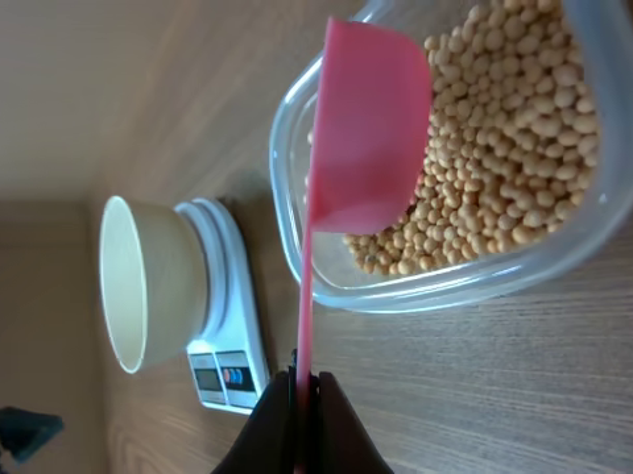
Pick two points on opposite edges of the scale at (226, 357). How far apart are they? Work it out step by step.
Actual size ≈ 21.4 cm
Edges: (197, 198), (237, 412)
Apparent size = √((237 − 197)² + (412 − 198)²) = 218 px
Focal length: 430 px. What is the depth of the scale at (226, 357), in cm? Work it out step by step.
Distance from the camera = focal length × actual size ÷ apparent size = 430 × 21.4 ÷ 218 = 42.2 cm
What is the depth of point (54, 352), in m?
1.017
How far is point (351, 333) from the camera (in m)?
0.297
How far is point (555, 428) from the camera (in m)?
0.190
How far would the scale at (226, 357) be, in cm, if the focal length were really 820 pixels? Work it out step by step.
Distance from the camera = focal length × actual size ÷ apparent size = 820 × 21.4 ÷ 218 = 80.5 cm
